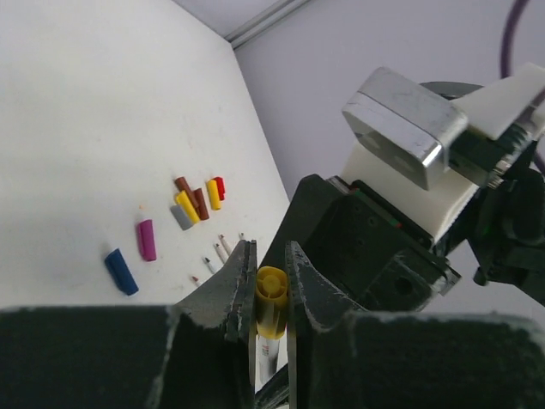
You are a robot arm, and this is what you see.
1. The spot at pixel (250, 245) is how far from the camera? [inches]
5.4
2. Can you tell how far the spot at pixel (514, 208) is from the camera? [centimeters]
20.0
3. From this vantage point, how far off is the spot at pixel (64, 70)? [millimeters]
326
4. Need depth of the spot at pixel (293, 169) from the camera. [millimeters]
760
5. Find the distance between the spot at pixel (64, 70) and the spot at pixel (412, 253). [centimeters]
35.3
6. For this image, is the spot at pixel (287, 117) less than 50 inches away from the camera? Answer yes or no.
Yes
